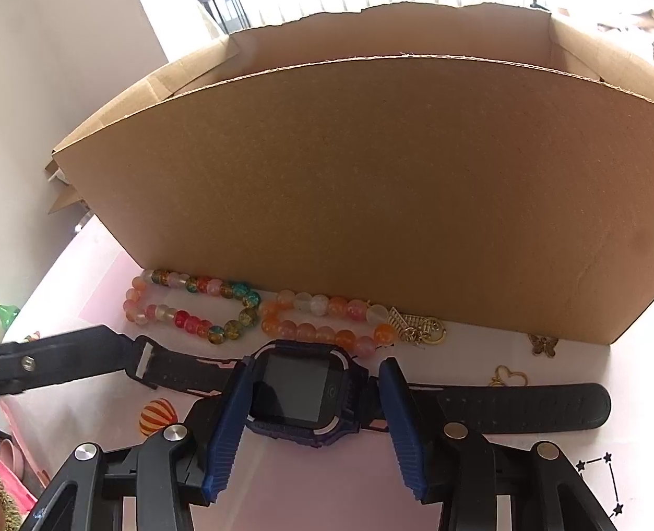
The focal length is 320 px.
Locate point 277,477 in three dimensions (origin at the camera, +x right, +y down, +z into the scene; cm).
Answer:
(-2.3, 10.0, 12.7)

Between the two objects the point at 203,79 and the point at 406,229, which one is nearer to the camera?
the point at 406,229

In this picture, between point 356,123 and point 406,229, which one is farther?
point 406,229

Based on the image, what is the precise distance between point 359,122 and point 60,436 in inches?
10.49

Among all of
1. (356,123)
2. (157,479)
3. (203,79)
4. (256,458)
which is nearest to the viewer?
(157,479)

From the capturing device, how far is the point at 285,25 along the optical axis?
0.751ft

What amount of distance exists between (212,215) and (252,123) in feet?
0.189

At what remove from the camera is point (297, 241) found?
13.7 cm

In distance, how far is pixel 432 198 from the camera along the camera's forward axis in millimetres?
98

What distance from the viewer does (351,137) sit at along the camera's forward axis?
9.0cm

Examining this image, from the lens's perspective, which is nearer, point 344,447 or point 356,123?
point 356,123

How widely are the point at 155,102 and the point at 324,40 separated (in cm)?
14.7

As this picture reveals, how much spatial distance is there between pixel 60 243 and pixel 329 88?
1.478 meters

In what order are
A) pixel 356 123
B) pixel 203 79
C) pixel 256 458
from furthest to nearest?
pixel 203 79, pixel 256 458, pixel 356 123

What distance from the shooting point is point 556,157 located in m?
0.069

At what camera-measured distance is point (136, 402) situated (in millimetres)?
154

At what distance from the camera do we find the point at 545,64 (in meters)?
0.177

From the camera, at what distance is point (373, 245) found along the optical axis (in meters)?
0.124

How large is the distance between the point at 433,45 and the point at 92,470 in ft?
1.008

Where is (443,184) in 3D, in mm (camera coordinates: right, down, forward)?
(36, -25, 92)

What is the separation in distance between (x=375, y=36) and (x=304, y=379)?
0.254 m

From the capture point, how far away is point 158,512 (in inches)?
1.77

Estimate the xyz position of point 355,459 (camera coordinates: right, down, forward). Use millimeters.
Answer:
(13, 86, 125)
